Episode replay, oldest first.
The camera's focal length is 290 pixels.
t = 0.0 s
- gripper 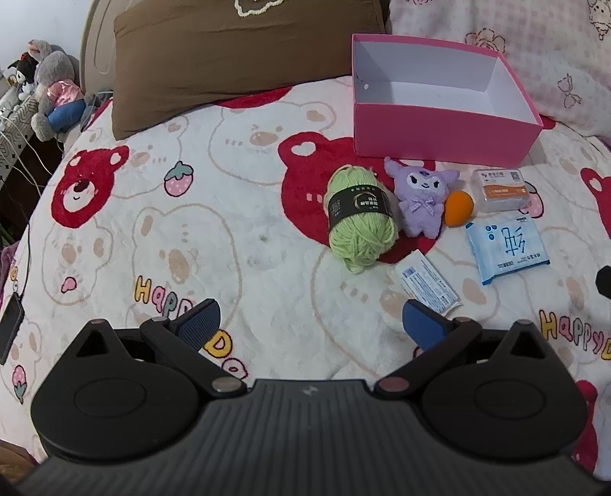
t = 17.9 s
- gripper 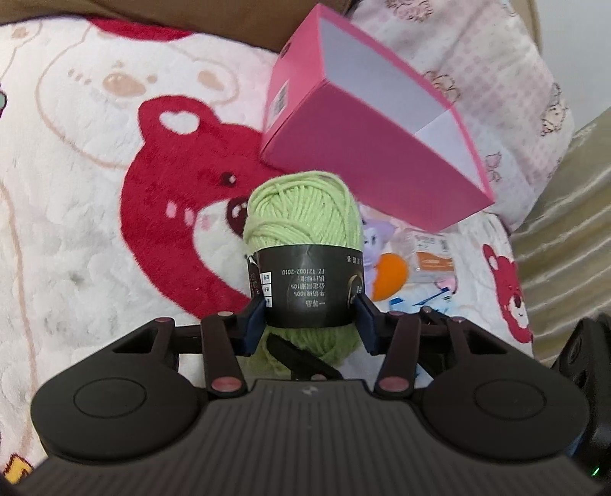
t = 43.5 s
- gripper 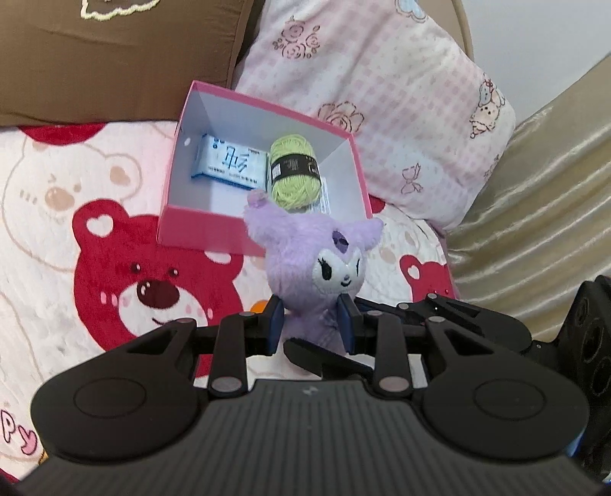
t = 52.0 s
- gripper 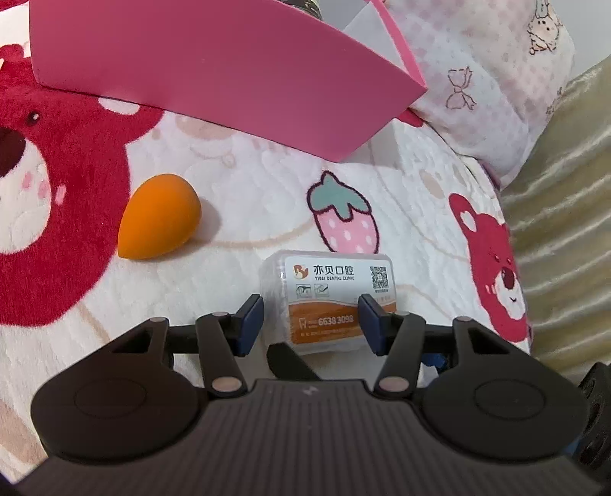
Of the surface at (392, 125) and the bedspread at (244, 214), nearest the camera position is the bedspread at (244, 214).
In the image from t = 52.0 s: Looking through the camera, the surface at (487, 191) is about 463 millimetres away.
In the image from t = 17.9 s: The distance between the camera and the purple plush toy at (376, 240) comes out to 289 millimetres.
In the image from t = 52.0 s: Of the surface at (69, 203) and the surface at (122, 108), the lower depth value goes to the surface at (69, 203).
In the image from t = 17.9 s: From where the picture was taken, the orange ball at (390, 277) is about 286 millimetres away.
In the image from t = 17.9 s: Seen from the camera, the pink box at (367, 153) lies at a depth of 268 millimetres.
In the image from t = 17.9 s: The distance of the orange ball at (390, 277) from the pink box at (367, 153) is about 128 millimetres.
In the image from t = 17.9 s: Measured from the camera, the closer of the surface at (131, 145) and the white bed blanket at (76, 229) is the white bed blanket at (76, 229).
